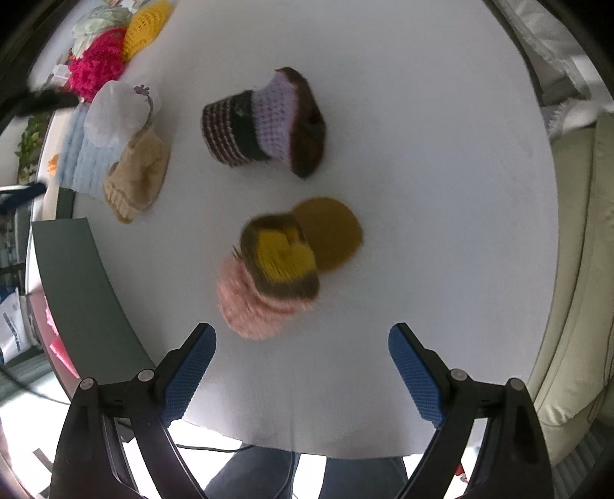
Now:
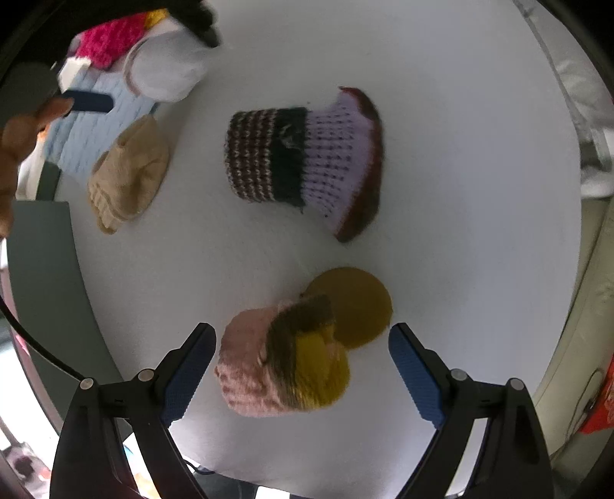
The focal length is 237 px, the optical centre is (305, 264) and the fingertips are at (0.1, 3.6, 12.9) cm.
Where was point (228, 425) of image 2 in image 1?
[244, 376]
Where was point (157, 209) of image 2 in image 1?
[164, 196]
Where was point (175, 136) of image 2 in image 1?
[171, 139]
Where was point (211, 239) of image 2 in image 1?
[208, 204]
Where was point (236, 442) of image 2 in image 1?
[254, 395]
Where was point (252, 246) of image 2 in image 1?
[240, 201]
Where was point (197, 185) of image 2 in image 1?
[193, 169]
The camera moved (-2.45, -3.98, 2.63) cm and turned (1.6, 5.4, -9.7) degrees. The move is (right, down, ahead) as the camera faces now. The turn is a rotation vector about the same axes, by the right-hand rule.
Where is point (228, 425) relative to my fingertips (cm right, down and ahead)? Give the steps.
In image 1: (244, 376)
Lens distortion: too large to triangulate
Estimated depth ≈ 16.1 cm
Right of the camera ≈ -6.6 cm
Down from the camera ≈ 13.8 cm
Offset = (right, down, depth) - fingertips = (-6.6, 13.8, 16.1) - (0.1, 3.6, 12.9) = (-6.7, 10.2, 3.2) cm
Between the fingers? no
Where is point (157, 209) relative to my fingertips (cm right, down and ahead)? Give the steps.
In image 1: (164, 196)
Lens distortion: too large to triangulate
Estimated depth ≈ 14.6 cm
Right of the camera ≈ -10.9 cm
Down from the camera ≈ -4.0 cm
Offset = (right, down, depth) - fingertips = (-10.9, -4.0, 14.6) - (0.1, 3.6, 12.9) = (-11.0, -7.6, 1.7) cm
Between the fingers? no
